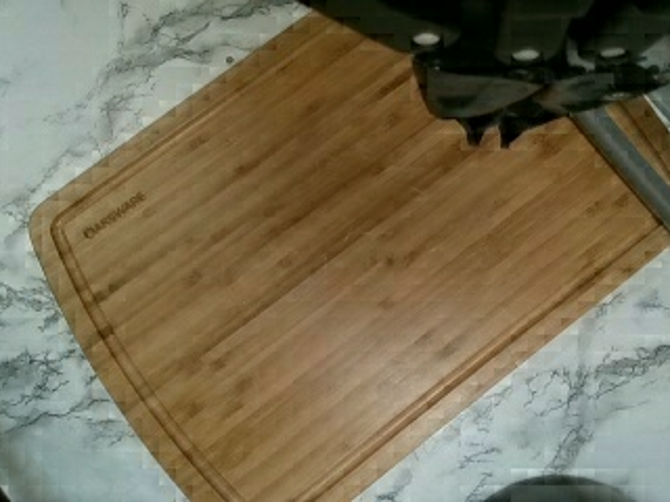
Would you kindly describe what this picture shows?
A dark gripper hovers over a brown wooden cutting board with a groove around its edge, lying on a white and grey marble-patterned surface, with a grey bar-like object at the right.
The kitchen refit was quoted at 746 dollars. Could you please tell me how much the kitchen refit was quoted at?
746 dollars
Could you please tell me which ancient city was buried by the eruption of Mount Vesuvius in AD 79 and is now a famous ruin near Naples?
Pompeii
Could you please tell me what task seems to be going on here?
Gripper working over a cutting board
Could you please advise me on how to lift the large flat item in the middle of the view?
Hold it firmly by opposite edges
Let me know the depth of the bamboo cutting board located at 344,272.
I'd say 17.7 in.
